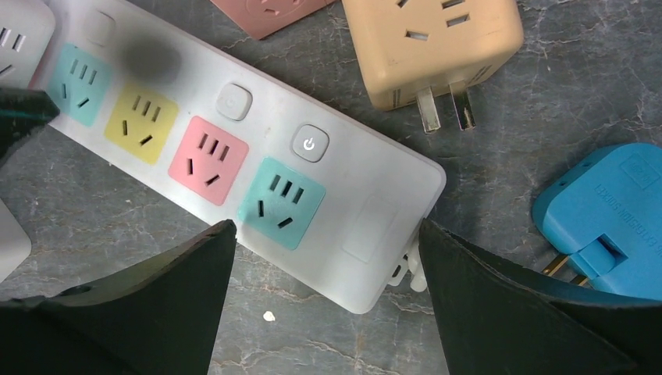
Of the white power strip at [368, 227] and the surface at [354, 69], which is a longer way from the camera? surface at [354, 69]
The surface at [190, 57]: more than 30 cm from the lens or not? no
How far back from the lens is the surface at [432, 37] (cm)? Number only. 11.5
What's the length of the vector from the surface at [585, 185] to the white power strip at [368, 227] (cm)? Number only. 9.6
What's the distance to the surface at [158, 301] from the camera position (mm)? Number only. 84
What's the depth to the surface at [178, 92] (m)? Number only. 0.163
